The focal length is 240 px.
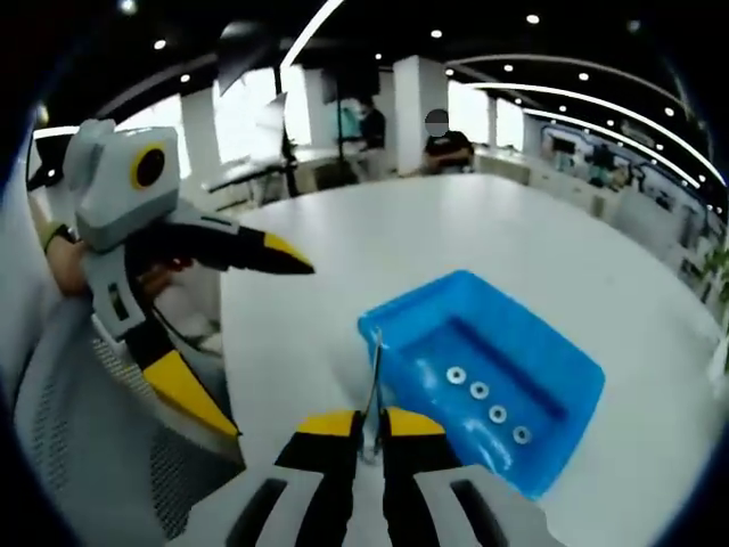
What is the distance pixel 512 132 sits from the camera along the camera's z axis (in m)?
3.896

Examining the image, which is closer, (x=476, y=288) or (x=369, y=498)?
(x=369, y=498)

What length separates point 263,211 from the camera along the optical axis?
0.600 metres

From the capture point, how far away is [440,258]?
344 mm

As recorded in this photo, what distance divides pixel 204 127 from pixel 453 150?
11.776 ft

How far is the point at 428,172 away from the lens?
213.0cm

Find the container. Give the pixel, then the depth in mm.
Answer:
(547,393), 149 mm

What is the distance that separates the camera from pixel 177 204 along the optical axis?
12.7 cm

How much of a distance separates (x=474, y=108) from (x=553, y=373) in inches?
216.82

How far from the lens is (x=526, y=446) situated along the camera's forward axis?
0.403 feet

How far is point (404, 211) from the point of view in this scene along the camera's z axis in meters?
0.516

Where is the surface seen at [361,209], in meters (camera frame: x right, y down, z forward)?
(-0.014, -0.191, 0.535)

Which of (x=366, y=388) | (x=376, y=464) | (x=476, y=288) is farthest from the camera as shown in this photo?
(x=476, y=288)

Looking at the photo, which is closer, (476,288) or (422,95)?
(476,288)

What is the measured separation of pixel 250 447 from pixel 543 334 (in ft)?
0.805

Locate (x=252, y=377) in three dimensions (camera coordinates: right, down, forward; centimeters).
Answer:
(-10.5, 7.8, 19.3)

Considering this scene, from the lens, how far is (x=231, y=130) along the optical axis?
2686 millimetres

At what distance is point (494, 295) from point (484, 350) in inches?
2.02

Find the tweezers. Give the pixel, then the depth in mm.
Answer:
[371, 423], 159 mm
